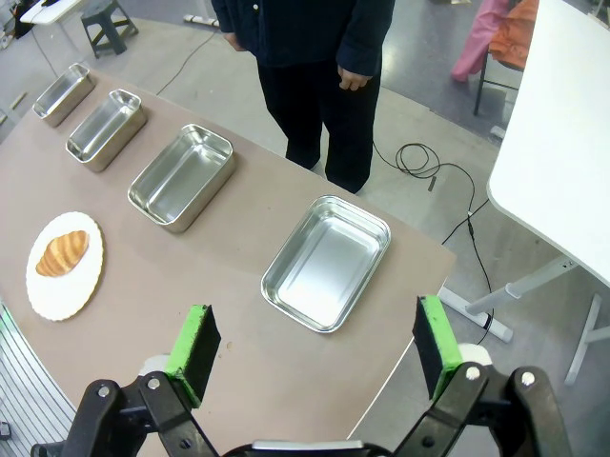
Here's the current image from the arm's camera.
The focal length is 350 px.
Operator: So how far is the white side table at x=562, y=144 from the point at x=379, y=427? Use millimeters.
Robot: ~1197 millimeters
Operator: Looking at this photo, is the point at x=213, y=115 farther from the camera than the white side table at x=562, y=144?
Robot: Yes
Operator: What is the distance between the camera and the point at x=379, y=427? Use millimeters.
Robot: ~1220 millimeters
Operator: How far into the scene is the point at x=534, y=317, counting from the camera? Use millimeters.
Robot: ~1277 millimeters
